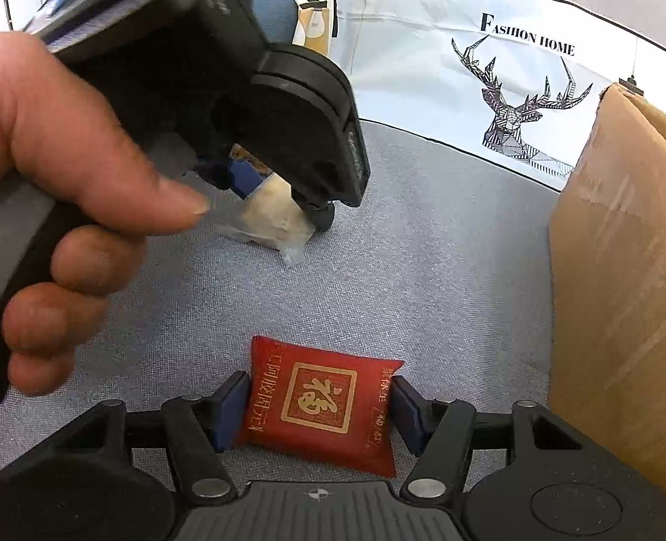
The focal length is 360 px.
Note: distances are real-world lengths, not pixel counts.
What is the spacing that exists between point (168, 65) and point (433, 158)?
0.903ft

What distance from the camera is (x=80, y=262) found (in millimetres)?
76

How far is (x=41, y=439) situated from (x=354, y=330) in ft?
0.575

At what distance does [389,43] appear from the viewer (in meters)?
0.416

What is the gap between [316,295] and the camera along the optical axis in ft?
0.658

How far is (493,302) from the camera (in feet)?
0.672

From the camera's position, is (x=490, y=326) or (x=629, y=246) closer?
(x=629, y=246)

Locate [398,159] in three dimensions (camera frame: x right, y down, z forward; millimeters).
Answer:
(57, -98, 308)

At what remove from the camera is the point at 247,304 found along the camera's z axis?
7.62 inches

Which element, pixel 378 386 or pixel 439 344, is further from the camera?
pixel 439 344

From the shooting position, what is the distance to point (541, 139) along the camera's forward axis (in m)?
0.365

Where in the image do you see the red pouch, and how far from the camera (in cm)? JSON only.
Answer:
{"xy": [323, 403], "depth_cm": 12.2}

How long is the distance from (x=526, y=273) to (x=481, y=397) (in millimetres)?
104

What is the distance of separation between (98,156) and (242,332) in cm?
12.7

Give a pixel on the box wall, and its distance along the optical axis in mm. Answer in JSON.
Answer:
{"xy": [631, 286], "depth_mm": 119}

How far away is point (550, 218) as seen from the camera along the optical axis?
0.264m

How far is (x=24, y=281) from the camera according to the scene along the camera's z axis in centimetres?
6.9

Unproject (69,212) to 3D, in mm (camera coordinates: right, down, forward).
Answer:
(-67, -16, 76)

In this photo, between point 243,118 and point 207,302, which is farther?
point 207,302
